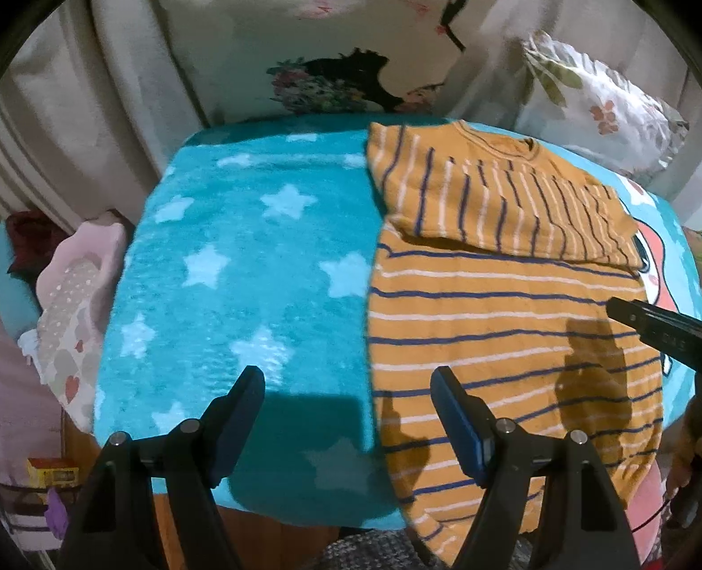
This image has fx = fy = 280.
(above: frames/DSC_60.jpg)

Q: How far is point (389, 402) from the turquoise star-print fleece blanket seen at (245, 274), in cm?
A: About 18 cm.
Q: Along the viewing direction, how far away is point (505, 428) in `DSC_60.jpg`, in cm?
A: I'd say 7 cm.
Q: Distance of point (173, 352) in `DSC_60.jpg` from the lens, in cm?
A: 22 cm, roughly.
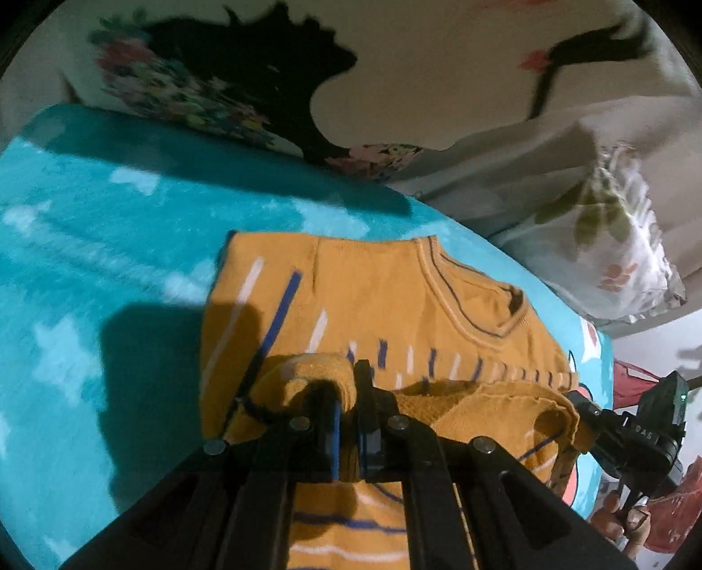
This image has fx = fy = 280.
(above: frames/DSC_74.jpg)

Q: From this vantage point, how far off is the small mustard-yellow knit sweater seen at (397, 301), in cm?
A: Somewhere near 18 cm.
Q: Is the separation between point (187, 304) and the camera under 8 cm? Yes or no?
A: no
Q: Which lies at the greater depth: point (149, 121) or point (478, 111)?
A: Point (149, 121) is further.
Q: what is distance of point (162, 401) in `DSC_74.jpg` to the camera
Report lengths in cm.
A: About 11 cm.
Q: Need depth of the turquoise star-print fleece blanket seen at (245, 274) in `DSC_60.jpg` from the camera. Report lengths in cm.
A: Somewhere near 26 cm.
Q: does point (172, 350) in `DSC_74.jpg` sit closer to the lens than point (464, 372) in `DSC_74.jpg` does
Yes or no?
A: yes
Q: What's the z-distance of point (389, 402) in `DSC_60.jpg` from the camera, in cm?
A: Approximately 19 cm.
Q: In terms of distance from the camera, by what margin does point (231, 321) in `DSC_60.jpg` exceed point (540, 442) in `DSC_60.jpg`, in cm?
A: Close to 18 cm.
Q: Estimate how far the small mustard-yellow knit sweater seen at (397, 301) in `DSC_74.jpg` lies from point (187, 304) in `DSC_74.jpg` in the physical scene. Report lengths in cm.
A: They're about 13 cm apart.
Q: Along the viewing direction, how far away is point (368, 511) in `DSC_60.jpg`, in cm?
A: Around 17 cm.
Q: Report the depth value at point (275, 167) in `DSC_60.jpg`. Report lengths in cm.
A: About 31 cm from the camera.
